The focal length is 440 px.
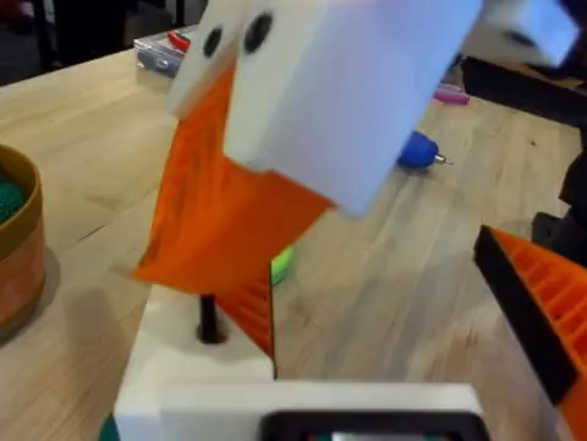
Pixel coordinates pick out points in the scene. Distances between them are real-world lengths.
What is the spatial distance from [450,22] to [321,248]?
1.154 feet

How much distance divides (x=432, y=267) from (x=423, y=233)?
0.187 ft

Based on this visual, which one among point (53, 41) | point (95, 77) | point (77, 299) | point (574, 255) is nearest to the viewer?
point (77, 299)

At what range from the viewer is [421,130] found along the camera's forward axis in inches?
28.34

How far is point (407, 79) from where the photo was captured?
0.102m

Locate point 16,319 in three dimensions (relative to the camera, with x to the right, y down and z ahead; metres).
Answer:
(-0.190, 0.067, 0.295)

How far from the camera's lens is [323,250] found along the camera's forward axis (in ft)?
1.445

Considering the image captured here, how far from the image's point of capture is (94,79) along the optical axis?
66.3 cm

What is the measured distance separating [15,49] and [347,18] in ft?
10.590

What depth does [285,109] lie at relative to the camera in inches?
3.79

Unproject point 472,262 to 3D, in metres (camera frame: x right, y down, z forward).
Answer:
(0.184, 0.044, 0.470)

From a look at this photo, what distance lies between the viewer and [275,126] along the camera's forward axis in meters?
0.097

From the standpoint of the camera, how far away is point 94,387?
285 millimetres

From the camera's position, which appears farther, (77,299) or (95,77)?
(95,77)

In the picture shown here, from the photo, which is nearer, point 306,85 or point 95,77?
point 306,85

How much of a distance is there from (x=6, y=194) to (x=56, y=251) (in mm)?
92

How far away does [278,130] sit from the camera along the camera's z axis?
3.83 inches

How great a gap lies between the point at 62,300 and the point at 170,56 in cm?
48.1

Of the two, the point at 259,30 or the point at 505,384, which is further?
the point at 505,384

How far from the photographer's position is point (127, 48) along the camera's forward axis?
228.5 cm

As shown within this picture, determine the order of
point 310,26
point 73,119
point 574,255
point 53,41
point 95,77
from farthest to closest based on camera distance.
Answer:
point 53,41, point 95,77, point 73,119, point 574,255, point 310,26

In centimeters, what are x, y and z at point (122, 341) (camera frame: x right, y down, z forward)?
(-12.4, 8.8, 31.7)

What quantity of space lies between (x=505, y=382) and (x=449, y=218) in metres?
0.218
